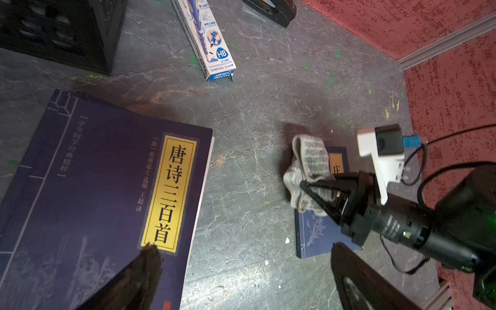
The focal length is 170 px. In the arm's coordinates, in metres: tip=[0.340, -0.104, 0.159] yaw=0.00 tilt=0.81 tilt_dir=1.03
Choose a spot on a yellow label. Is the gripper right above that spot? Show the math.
Yellow label: at (162, 227)
Going straight down, the gripper lands at: (190, 217)
Offset right in the image ~ -0.036 m
Offset up in the image ~ 0.002 m
Image right, in the arm's axes = (cos(yaw), sin(yaw)) = (cos(0.00), sin(0.00)) = (1.000, 0.000)
Image up, in the arm's axes = (-sin(yaw), cos(yaw)) = (0.000, 1.000)
Move = offset right * image right + offset up * image up = -0.036 * (1.000, 0.000) + 0.002 * (0.000, 1.000) = (-0.036, 0.002) m
Target = tip + move = (0.340, -0.104) + (-0.036, 0.002) = (0.304, -0.102) m
Distance to move = sqrt((-0.036)**2 + 0.002**2) = 0.036 m
Lined up (within 0.02 m)? 0.036 >= 0.02, so no
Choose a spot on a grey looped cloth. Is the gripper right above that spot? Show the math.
Grey looped cloth: at (309, 167)
Going straight down, the gripper lands at: (190, 217)
Offset right in the image ~ 0.174 m
Offset up in the image ~ 0.067 m
Image right, in the arm's axes = (cos(yaw), sin(yaw)) = (cos(0.00), sin(0.00)) = (1.000, 0.000)
Image up, in the arm's axes = (-sin(yaw), cos(yaw)) = (0.000, 1.000)
Move = offset right * image right + offset up * image up = 0.174 * (1.000, 0.000) + 0.067 * (0.000, 1.000) = (0.174, 0.067) m
Target = tip + move = (0.340, -0.104) + (0.174, 0.067) = (0.514, -0.037) m
Distance to move = sqrt(0.174**2 + 0.067**2) = 0.186 m
Lined up (within 0.02 m)? 0.186 >= 0.02, so no
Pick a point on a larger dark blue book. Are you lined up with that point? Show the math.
Larger dark blue book: at (106, 192)
Going straight down, the gripper lands at: (190, 217)
Offset right in the image ~ -0.080 m
Offset up in the image ~ 0.030 m
Image right, in the arm's axes = (cos(yaw), sin(yaw)) = (cos(0.00), sin(0.00)) = (1.000, 0.000)
Image up, in the arm's axes = (-sin(yaw), cos(yaw)) = (0.000, 1.000)
Move = offset right * image right + offset up * image up = -0.080 * (1.000, 0.000) + 0.030 * (0.000, 1.000) = (-0.080, 0.030) m
Target = tip + move = (0.340, -0.104) + (-0.080, 0.030) = (0.260, -0.074) m
Distance to move = sqrt((-0.080)**2 + 0.030**2) = 0.085 m
Lined up (within 0.02 m)? 0.085 >= 0.02, so no
